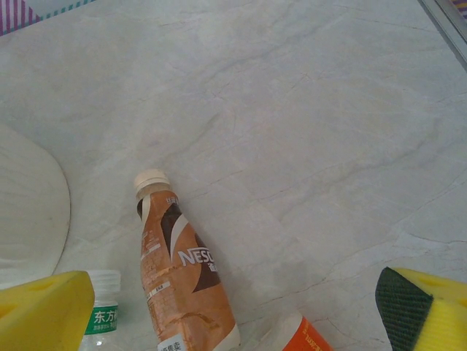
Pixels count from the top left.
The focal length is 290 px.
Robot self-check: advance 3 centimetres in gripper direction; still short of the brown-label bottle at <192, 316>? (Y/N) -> Y.
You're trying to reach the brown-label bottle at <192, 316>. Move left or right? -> left
